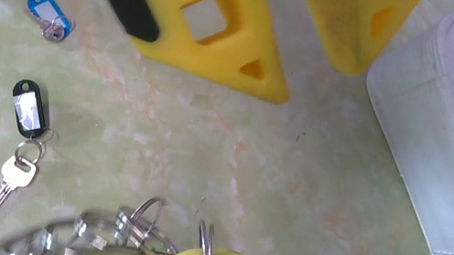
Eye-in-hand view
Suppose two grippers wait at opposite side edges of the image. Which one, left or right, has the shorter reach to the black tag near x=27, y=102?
Left
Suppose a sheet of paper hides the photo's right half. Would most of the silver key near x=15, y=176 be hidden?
No
